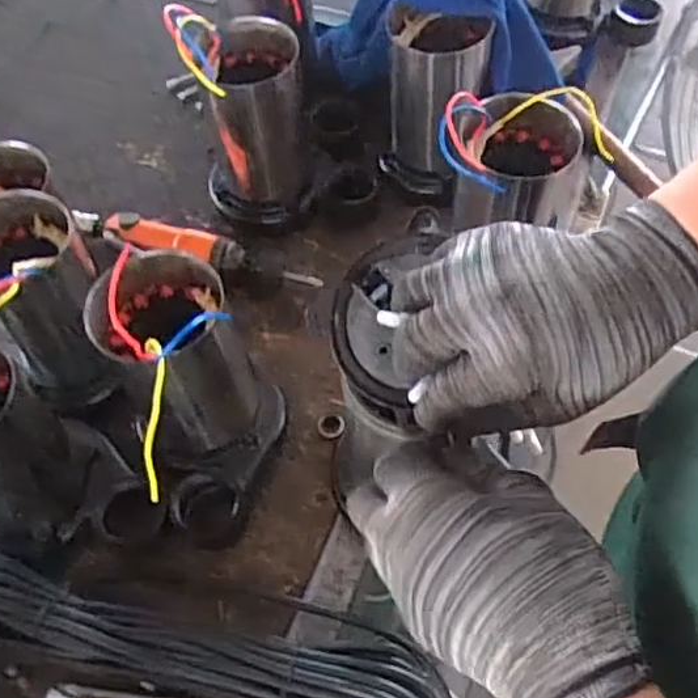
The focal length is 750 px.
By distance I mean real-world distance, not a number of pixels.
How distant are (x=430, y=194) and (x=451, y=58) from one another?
0.15m

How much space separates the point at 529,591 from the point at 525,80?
604mm

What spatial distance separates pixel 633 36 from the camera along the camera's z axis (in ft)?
2.88

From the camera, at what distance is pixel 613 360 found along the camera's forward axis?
0.35 metres

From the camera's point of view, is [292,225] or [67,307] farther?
[292,225]

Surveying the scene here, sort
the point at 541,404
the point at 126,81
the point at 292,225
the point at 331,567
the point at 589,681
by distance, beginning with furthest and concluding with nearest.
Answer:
1. the point at 126,81
2. the point at 292,225
3. the point at 331,567
4. the point at 541,404
5. the point at 589,681

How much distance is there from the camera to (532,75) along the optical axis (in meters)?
0.77

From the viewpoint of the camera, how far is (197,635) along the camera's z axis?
0.50 meters

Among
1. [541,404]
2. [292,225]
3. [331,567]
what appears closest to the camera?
[541,404]

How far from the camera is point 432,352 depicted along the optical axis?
0.36 m

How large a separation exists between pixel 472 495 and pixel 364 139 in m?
0.58

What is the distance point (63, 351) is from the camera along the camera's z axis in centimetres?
62.0

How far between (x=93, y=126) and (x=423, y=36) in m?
0.42

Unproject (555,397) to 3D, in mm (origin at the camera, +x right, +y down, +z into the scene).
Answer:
(99, 23, 356)

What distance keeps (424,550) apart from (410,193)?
0.49 m

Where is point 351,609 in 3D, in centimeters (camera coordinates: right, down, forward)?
(0.2, 19.7, 56.3)

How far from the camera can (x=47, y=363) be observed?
621 millimetres

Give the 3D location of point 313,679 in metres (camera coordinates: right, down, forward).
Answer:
(-0.023, 0.217, 0.487)

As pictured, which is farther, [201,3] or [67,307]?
[201,3]

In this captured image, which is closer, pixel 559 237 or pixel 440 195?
pixel 559 237

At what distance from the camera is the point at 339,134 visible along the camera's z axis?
32.66 inches

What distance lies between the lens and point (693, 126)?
4.297 feet

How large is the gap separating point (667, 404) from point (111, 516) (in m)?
0.41
